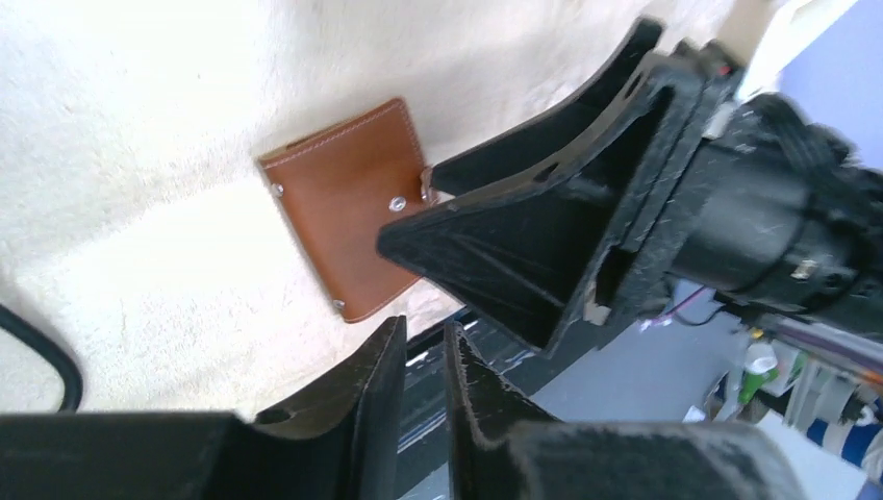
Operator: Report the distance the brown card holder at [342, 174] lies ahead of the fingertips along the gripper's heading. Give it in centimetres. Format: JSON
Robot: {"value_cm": 10.0}
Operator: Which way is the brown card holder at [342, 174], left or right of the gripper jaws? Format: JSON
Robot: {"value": "left"}
